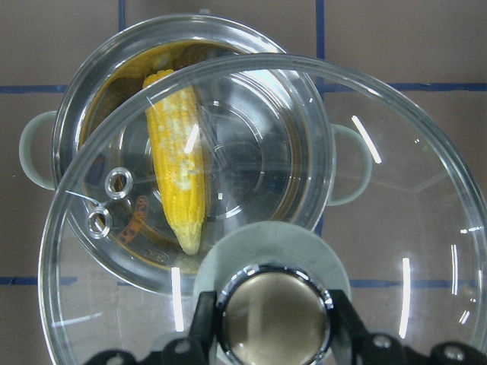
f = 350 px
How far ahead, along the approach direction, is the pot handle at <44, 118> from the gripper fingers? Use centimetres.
18.0 centimetres.
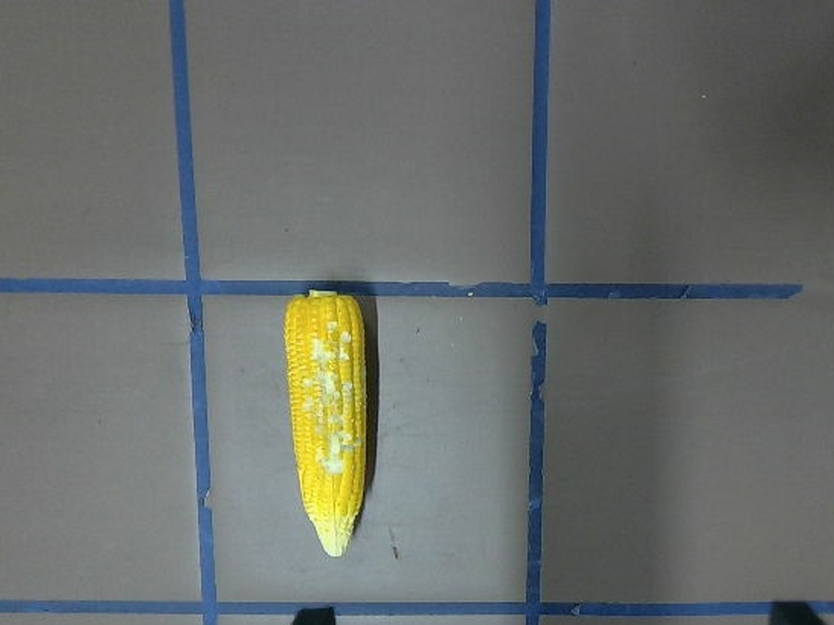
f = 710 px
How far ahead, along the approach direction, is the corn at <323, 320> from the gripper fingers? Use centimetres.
29.4 centimetres.
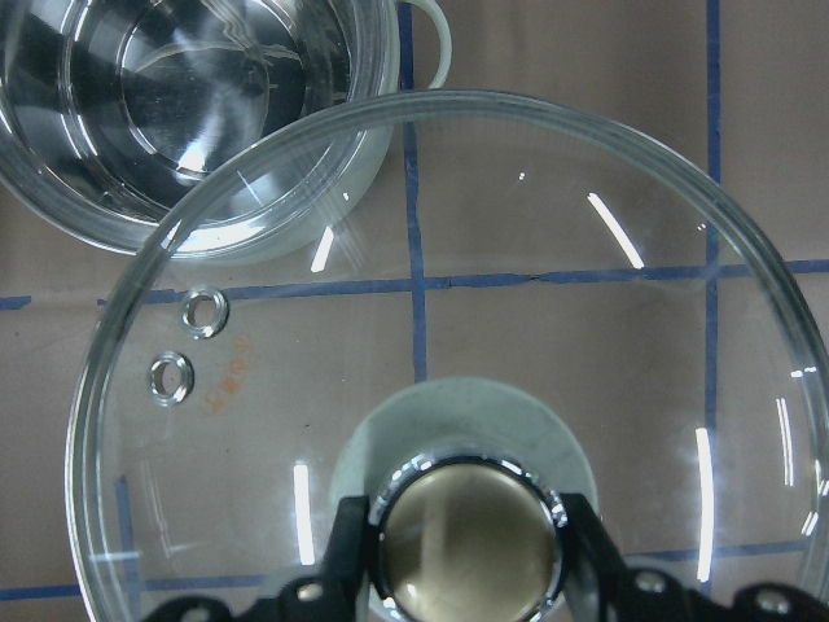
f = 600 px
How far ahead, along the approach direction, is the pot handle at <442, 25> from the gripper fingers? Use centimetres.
23.7 centimetres.
